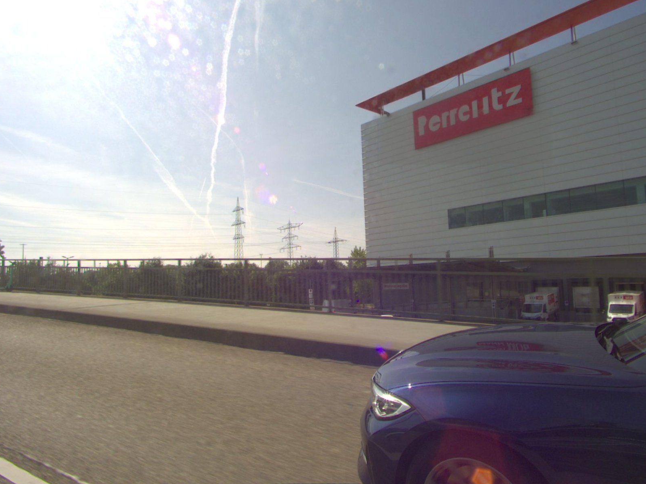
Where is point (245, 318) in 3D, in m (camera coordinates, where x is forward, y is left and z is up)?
(7.91, 1.56, -1.47)

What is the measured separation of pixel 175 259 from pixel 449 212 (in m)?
43.5

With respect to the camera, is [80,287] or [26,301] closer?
[26,301]

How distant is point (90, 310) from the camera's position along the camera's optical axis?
8.97 meters

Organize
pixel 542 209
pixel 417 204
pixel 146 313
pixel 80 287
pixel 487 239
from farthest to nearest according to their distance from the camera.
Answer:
pixel 417 204
pixel 487 239
pixel 542 209
pixel 80 287
pixel 146 313

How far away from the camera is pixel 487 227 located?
46409 mm

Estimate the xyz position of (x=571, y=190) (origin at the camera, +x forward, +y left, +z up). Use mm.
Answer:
(40660, -25290, 5067)

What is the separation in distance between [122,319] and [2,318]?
12.0ft

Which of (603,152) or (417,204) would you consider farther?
(417,204)

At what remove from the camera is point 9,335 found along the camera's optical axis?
7312mm

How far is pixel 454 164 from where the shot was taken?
1961 inches

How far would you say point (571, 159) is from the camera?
134 feet

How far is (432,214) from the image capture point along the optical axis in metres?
51.5

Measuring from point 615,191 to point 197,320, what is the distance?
143ft

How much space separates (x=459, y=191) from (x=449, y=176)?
2.36m

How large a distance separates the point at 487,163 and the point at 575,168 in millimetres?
9051

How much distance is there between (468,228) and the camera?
158 ft

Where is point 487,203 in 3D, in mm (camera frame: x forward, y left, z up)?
(46523, -19231, 4325)

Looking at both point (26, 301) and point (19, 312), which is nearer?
point (19, 312)

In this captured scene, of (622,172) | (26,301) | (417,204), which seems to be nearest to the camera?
(26,301)

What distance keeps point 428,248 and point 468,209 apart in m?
6.93

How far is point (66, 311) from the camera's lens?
892 centimetres

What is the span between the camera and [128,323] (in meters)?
7.82
